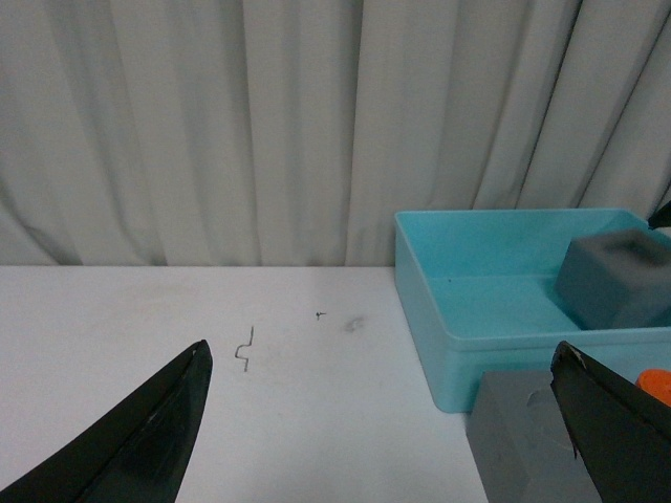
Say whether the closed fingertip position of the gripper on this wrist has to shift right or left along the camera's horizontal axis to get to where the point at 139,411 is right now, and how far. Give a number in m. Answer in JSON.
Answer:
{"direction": "left", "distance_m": 0.044}

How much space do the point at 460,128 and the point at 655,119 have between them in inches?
9.05

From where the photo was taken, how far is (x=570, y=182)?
54.2 cm

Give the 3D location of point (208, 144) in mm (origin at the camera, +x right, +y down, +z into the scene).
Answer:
(-152, -136, 499)

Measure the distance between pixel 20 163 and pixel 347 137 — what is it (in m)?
0.407

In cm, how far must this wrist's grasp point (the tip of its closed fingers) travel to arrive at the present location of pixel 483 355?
27.6

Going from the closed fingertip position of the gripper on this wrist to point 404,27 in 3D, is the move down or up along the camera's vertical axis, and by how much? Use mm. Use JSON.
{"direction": "up", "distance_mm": 257}

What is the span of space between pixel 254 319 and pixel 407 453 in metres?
0.241

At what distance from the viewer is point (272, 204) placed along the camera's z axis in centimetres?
54.4

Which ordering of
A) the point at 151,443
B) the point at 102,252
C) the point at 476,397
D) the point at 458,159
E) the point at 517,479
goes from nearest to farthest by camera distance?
the point at 151,443 → the point at 517,479 → the point at 476,397 → the point at 458,159 → the point at 102,252

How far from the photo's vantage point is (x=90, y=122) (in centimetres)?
47.8

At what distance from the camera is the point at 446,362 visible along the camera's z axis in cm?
35.8

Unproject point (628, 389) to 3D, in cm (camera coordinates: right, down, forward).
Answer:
(5.8, 2.6, 8.1)

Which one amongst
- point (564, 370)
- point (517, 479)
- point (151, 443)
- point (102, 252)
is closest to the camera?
point (151, 443)

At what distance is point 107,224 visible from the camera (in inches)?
22.04

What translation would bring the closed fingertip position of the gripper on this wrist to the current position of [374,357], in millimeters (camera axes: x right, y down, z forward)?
(35, 89, 358)

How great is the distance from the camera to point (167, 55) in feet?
1.421

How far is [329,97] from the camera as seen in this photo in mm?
470

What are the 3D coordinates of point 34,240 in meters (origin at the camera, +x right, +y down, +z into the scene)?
(-0.426, -0.024, 0.587)

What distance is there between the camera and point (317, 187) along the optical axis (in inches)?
21.07

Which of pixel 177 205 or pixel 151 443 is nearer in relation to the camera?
pixel 151 443

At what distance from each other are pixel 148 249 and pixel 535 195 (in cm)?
54.0

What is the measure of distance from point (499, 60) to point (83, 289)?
593 millimetres

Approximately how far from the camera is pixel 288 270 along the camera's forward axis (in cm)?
60.4

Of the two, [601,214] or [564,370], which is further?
[601,214]

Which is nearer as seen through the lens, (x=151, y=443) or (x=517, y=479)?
(x=151, y=443)

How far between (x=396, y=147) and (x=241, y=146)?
18.7 centimetres
